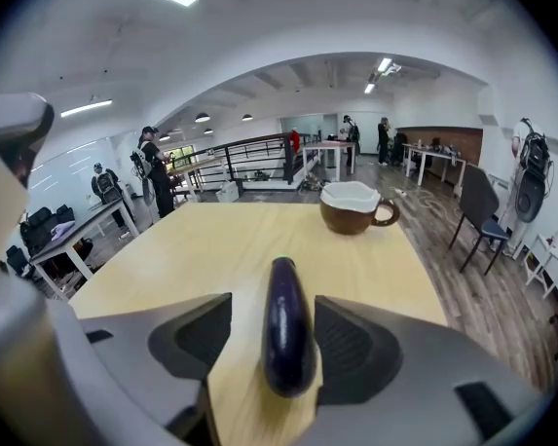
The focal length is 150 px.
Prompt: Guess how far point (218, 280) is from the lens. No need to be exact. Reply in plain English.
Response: Its depth is about 20 centimetres.

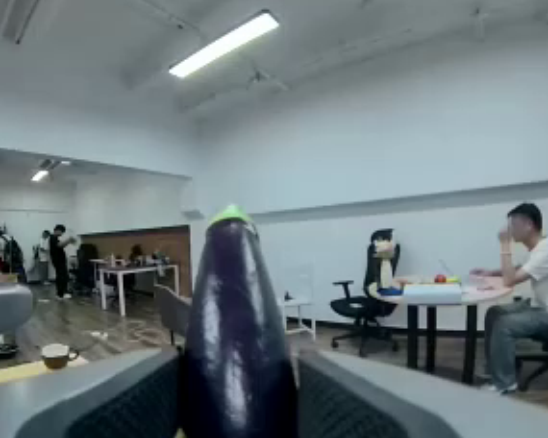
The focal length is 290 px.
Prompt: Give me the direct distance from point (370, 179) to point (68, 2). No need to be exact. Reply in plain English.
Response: The distance is about 374 centimetres.

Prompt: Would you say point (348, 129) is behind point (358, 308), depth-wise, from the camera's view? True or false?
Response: true

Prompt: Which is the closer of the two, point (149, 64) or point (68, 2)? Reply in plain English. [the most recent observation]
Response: Point (68, 2) is closest.

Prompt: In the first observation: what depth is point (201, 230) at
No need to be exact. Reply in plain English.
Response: Its depth is about 31 centimetres.

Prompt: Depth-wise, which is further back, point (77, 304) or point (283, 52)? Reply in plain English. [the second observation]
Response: Point (77, 304) is the more distant one.

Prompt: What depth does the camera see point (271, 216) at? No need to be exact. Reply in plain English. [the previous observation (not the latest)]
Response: Around 33 centimetres.

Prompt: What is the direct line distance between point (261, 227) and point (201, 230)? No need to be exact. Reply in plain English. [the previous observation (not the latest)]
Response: Around 14 centimetres, point to point.

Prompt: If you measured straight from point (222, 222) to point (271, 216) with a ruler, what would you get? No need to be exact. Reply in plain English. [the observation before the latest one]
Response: Looks like 11 centimetres.

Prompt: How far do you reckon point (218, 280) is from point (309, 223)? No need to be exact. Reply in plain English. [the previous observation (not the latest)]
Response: Somewhere around 19 centimetres.

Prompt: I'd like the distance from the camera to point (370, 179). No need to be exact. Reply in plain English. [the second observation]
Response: Approximately 326 centimetres.

